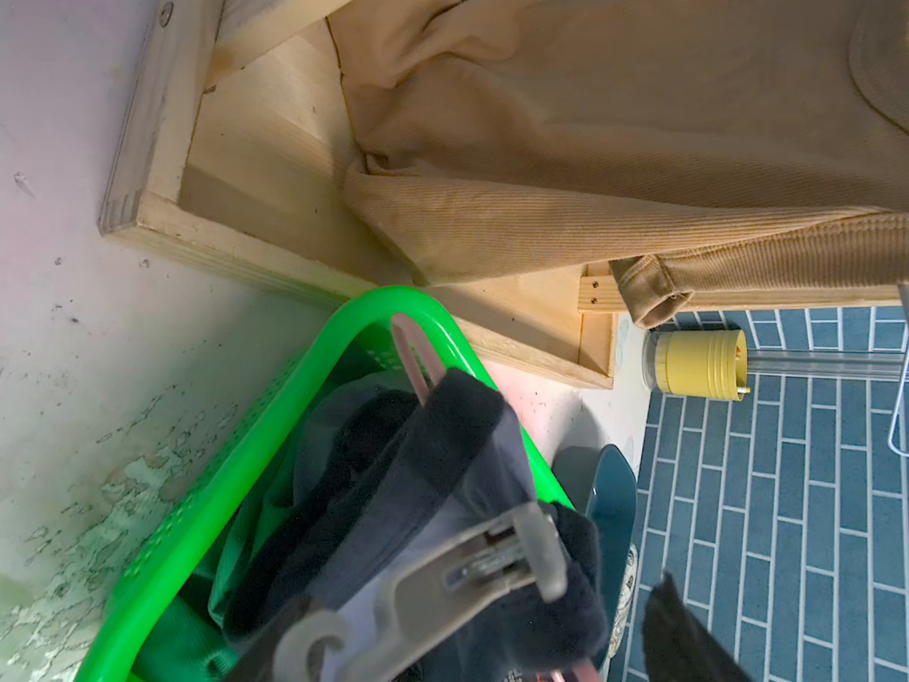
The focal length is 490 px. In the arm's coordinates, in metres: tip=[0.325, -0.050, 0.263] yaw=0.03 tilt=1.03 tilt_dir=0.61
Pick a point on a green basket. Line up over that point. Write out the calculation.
Green basket: at (159, 563)
Where the gripper would land: (64, 439)
Offset right in the image ~ 0.006 m
Offset up in the image ~ -0.035 m
Image right, in the arm's axes = (cos(yaw), sin(yaw)) = (cos(0.03), sin(0.03)) = (1.000, 0.030)
Image up, in the arm's axes = (-sin(yaw), cos(yaw)) = (-0.030, 1.000)
Move = offset right * image right + offset up * image up = 0.006 * (1.000, 0.030) + (-0.035) * (-0.030, 1.000) = (0.007, -0.035) m
New position = tip + move = (0.325, -0.050) + (0.007, -0.035) = (0.332, -0.085) m
Length of the move = sqrt(0.007**2 + (-0.035)**2) = 0.036 m
Lined up already (within 0.02 m)? 0.036 >= 0.02, so no
